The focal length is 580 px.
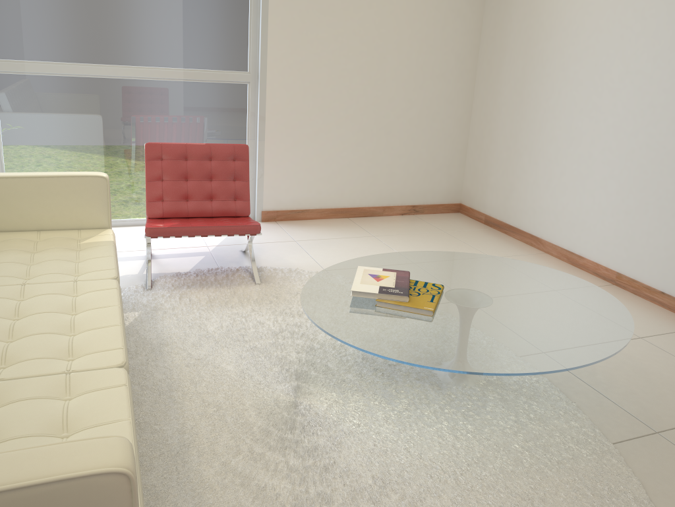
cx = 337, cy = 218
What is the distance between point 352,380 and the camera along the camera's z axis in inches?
106

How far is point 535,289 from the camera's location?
2853mm

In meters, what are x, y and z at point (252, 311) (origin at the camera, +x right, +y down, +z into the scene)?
(-0.48, 0.53, 3.33)

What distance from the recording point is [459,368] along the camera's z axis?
2.07 meters

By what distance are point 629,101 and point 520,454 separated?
9.02 ft

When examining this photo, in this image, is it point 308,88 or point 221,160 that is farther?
point 308,88

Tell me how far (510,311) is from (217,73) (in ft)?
10.5

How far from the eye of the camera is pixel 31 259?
2.75 metres

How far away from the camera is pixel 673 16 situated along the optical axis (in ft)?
12.0

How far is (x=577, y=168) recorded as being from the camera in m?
4.44

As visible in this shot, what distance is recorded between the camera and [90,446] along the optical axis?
1039 mm

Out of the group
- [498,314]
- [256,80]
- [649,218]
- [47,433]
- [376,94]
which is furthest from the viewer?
[376,94]

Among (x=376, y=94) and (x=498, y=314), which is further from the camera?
(x=376, y=94)

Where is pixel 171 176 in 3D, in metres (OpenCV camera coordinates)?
(-1.11, -0.28, 3.92)

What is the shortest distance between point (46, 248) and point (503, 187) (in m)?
3.80

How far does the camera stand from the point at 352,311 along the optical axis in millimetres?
2472

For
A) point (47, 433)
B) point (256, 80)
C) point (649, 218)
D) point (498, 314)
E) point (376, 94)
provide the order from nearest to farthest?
point (47, 433)
point (498, 314)
point (649, 218)
point (256, 80)
point (376, 94)

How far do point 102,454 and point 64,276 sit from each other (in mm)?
1749

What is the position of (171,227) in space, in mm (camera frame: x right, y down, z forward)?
(-996, 50, 3493)

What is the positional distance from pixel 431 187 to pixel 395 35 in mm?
1489

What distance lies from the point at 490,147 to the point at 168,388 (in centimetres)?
386

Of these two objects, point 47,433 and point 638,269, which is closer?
point 47,433

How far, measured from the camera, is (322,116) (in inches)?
201
